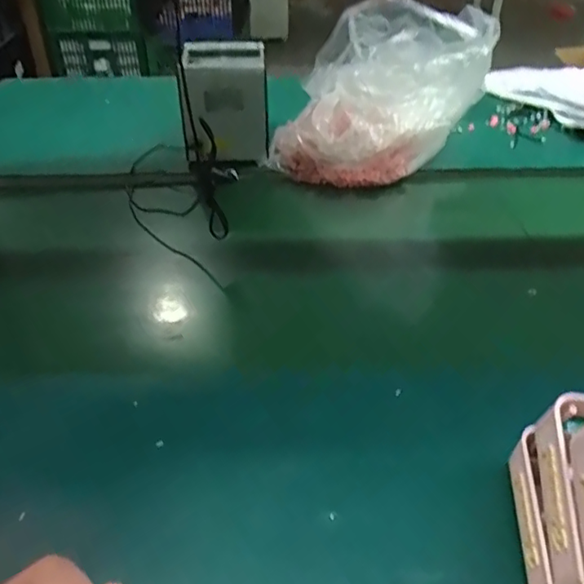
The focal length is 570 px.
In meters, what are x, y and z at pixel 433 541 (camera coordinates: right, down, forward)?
(0.106, 0.188, 0.427)

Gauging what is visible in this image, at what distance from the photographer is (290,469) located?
0.462 meters

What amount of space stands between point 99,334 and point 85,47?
69.11 inches

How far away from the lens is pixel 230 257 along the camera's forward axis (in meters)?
0.738

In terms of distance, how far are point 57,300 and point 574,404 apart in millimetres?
610

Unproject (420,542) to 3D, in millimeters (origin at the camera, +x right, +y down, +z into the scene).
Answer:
(97, 189, 429)

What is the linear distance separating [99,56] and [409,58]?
76.90 inches

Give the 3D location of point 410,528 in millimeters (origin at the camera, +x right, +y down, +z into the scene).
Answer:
(91, 181, 437)

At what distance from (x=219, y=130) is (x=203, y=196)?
0.165 meters

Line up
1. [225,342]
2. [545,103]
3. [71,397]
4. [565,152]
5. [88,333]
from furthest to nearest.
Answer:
[545,103] → [565,152] → [88,333] → [225,342] → [71,397]

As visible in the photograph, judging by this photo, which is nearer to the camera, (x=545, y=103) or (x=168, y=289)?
(x=168, y=289)

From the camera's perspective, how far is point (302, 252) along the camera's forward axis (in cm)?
64.4

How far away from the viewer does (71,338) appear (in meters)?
0.772

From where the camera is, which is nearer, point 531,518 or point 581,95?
point 531,518

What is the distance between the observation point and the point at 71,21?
202.0 cm

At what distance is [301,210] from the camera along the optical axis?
0.820m

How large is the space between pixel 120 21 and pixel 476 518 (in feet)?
7.107

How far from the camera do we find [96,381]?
52.9 centimetres

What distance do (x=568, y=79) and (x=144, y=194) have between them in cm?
82.3

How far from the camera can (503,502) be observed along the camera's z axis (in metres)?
0.440

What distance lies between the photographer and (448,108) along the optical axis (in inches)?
30.26

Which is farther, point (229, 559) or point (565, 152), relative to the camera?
point (565, 152)

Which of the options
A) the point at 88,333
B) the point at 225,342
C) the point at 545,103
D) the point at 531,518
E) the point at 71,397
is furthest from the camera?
the point at 545,103
